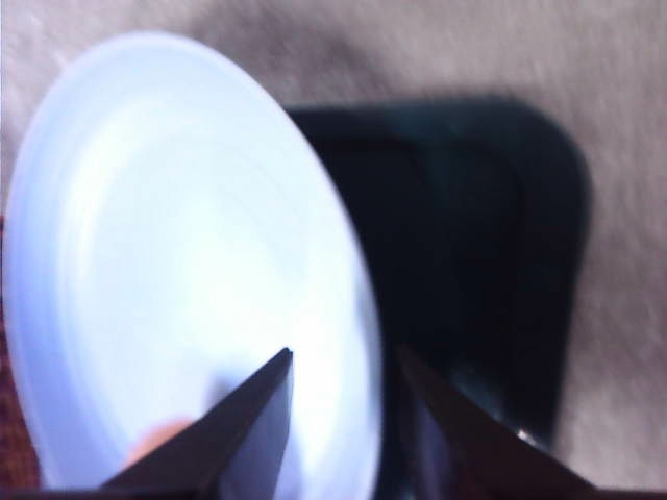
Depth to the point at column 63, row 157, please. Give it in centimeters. 19.8
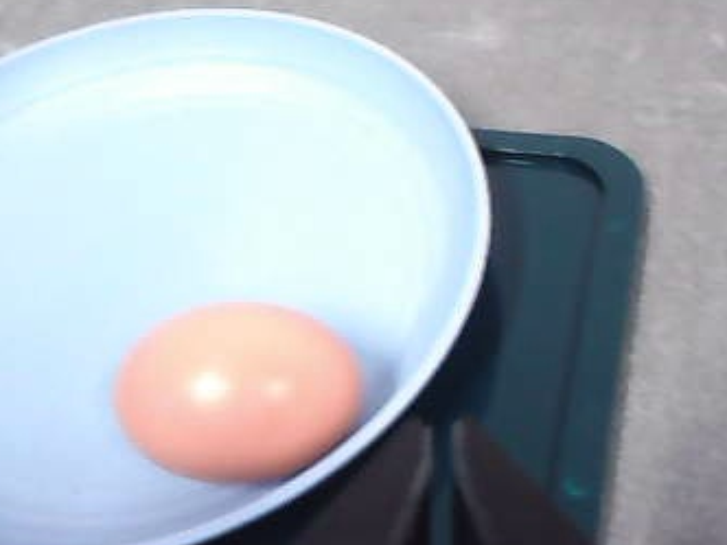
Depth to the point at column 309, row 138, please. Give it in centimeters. 32.6
